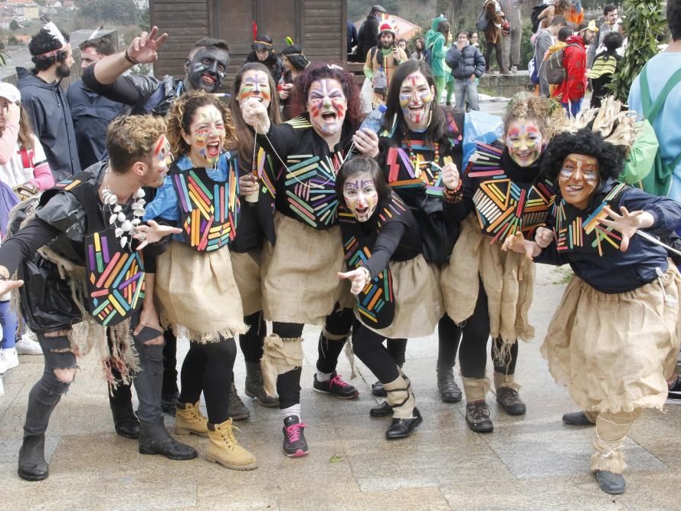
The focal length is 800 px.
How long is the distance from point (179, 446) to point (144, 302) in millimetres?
696

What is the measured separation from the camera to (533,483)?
3387mm

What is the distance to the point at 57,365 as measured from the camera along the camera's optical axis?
132 inches

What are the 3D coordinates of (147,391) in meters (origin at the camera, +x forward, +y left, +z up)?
(3.58, 0.87, -0.61)

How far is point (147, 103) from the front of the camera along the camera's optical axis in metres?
4.31

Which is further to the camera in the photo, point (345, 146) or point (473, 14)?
point (473, 14)

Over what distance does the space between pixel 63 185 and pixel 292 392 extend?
1401 millimetres

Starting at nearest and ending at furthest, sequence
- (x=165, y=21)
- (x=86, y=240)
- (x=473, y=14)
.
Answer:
(x=86, y=240)
(x=165, y=21)
(x=473, y=14)

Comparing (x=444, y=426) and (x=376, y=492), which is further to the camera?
(x=444, y=426)

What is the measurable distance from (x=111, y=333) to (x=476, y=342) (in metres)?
1.72

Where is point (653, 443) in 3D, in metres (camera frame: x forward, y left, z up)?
(3.71, -1.45, -0.87)

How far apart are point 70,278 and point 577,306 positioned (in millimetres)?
2202

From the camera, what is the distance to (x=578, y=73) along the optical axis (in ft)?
33.3

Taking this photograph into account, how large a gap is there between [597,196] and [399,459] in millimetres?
1459

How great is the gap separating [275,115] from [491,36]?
45.1 ft

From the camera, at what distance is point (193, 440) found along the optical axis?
388 centimetres

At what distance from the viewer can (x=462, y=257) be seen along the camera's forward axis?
12.5ft

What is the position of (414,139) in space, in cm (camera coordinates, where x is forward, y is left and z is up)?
(379, -35, 55)

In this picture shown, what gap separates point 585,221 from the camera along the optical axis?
330 centimetres

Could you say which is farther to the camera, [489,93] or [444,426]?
[489,93]

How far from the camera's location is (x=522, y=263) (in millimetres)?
3808

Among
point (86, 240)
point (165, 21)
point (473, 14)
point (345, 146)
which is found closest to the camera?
point (86, 240)

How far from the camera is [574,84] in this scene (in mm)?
10257
